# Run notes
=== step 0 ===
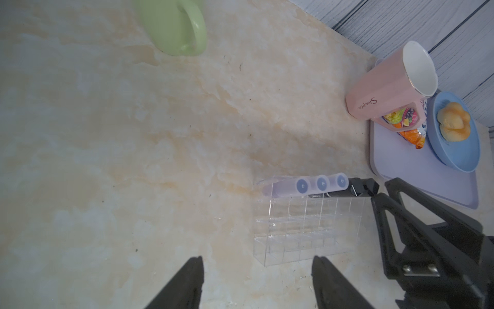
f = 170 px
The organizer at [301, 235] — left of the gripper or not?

No.

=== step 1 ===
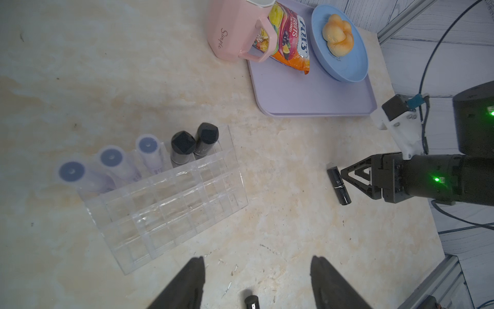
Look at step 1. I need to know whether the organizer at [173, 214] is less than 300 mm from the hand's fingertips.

Yes.

